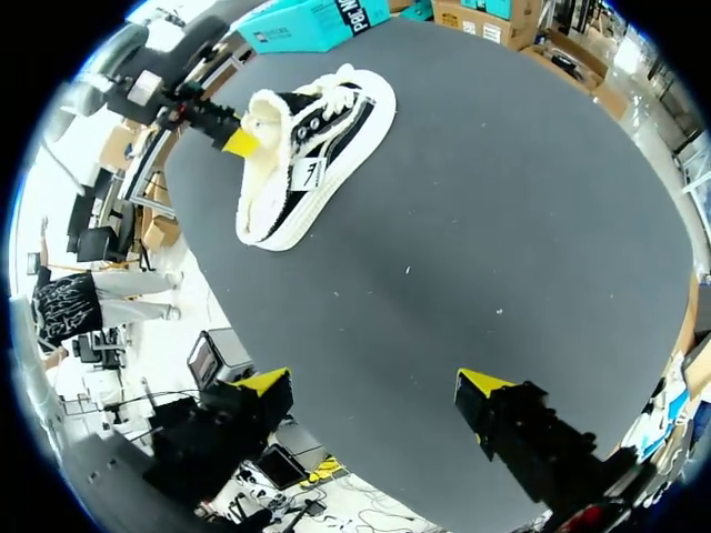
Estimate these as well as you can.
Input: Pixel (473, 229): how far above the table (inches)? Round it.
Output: Its height is 0 inches.
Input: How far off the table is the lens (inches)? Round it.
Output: The camera is at 9 inches.
